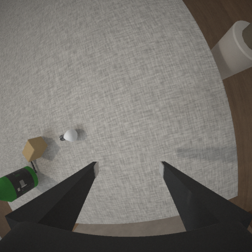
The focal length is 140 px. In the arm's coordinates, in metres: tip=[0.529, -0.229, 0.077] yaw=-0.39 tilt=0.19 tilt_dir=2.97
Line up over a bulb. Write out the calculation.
Bulb: at (69, 136)
Where the gripper would land: (138, 147)
Gap right in the picture ≈ -0.119 m
Gap up in the picture ≈ 0.018 m
Picture right, in the arm's axes = (cos(yaw), sin(yaw)) = (cos(-0.39), sin(-0.39)) = (0.925, -0.380)
Picture up, in the arm's axes = (-sin(yaw), cos(yaw)) = (0.380, 0.925)
Move = gap right × picture right + gap up × picture up = -0.119 × (0.925, -0.380) + 0.018 × (0.380, 0.925) = (-0.103, 0.062) m
Goal = tip + move = (0.529, -0.229) + (-0.103, 0.062) = (0.426, -0.167) m
Length of the move = √((-0.103)² + 0.062²) = 0.120 m
Already lined up (within 0.02 m)? 0.120 ≥ 0.02, so no
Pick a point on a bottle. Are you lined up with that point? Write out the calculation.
Bottle: at (14, 185)
Where the gripper would land: (138, 147)
Gap right in the picture ≈ -0.258 m
Gap up in the picture ≈ -0.092 m
Picture right, in the arm's axes = (cos(yaw), sin(yaw)) = (cos(-0.39), sin(-0.39)) = (0.925, -0.380)
Picture up, in the arm's axes = (-sin(yaw), cos(yaw)) = (0.380, 0.925)
Move = gap right × picture right + gap up × picture up = -0.258 × (0.925, -0.380) + (-0.092) × (0.380, 0.925) = (-0.274, 0.013) m
Goal = tip + move = (0.529, -0.229) + (-0.274, 0.013) = (0.255, -0.216) m
Length of the move = √((-0.274)² + 0.013²) = 0.274 m
Lined up (within 0.02 m)? 0.274 ≥ 0.02, so no
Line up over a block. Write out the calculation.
Block: at (34, 148)
Where the gripper would land: (138, 147)
Gap right in the picture ≈ -0.198 m
Gap up in the picture ≈ -0.008 m
Picture right, in the arm's axes = (cos(yaw), sin(yaw)) = (cos(-0.39), sin(-0.39)) = (0.925, -0.380)
Picture up, in the arm's axes = (-sin(yaw), cos(yaw)) = (0.380, 0.925)
Move = gap right × picture right + gap up × picture up = -0.198 × (0.925, -0.380) + (-0.008) × (0.380, 0.925) = (-0.186, 0.068) m
Goal = tip + move = (0.529, -0.229) + (-0.186, 0.068) = (0.343, -0.161) m
Length of the move = √((-0.186)² + 0.068²) = 0.198 m
Already lined up (within 0.02 m)? 0.198 ≥ 0.02, so no
